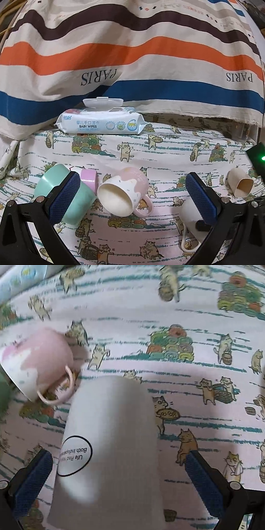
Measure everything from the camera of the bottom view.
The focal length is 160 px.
depth of pixel [134, 305]	19.1 centimeters
proximity winner pixel [103, 294] vs pixel [32, 512]	pixel [32, 512]
closer to camera (pixel [57, 304] vs pixel [5, 342])	pixel [57, 304]
viewer distance to pixel [160, 331]	22.3 centimeters
Euclidean distance pixel [134, 305] to pixel [5, 342]	29.0 centimeters
depth to pixel [38, 483]	7.6 centimeters
